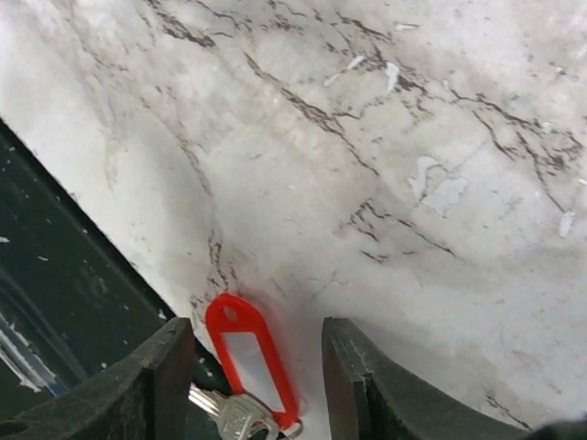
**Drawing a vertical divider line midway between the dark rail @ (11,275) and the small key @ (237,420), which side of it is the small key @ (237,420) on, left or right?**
Right

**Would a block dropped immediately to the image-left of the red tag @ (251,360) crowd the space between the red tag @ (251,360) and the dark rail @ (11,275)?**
Yes

